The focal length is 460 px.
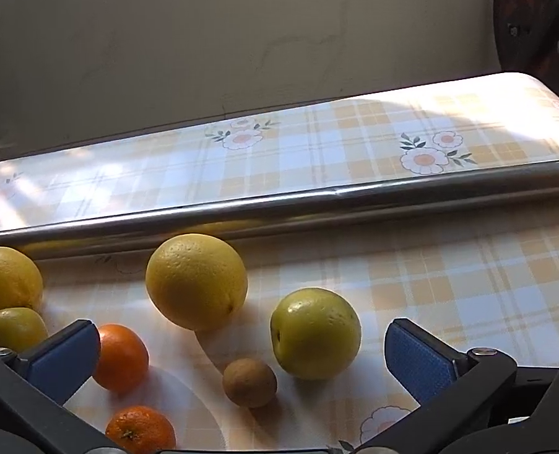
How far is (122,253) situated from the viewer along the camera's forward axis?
338mm

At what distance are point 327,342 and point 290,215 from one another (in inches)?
4.58

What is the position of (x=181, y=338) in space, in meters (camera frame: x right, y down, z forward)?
(-0.059, 0.068, 0.272)

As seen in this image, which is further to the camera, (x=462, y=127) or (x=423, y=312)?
(x=462, y=127)

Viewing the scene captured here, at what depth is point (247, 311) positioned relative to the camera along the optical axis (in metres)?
0.28

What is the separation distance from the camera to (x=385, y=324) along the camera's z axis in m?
0.26

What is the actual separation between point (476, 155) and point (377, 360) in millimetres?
211

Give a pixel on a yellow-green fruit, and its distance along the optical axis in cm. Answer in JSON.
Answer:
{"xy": [315, 332], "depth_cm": 21.3}

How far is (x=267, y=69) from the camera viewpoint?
1.41 m

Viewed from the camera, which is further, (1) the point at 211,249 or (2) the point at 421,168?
(2) the point at 421,168

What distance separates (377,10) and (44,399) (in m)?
1.43

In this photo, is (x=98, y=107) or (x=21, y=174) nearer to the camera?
(x=21, y=174)

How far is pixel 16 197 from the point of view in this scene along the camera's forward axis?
434 mm

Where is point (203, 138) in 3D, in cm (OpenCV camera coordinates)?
(-7.6, -8.9, 45.4)

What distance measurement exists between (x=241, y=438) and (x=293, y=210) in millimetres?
152

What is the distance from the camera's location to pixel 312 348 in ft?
0.70

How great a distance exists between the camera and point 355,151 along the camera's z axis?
0.39 m

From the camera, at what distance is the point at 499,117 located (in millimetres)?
399
